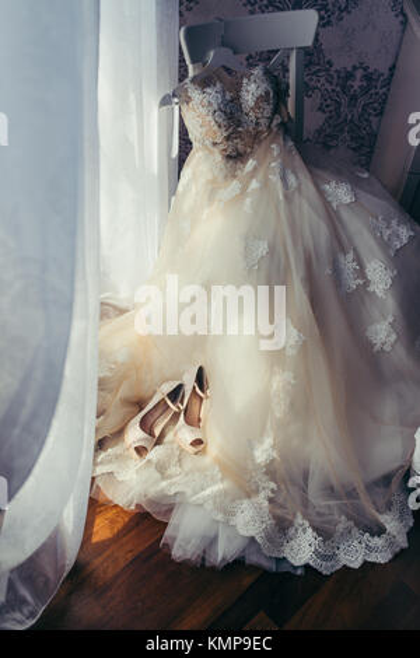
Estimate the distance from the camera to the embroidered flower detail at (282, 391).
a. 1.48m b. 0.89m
a
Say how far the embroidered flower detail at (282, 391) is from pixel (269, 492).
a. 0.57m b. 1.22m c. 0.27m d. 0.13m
c
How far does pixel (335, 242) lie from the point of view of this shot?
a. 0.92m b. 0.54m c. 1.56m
c
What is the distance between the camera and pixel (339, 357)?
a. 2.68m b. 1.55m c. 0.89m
b
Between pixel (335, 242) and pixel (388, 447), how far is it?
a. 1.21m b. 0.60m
b
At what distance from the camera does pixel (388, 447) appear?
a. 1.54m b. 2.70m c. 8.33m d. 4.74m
a
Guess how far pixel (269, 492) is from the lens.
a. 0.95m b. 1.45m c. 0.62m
b
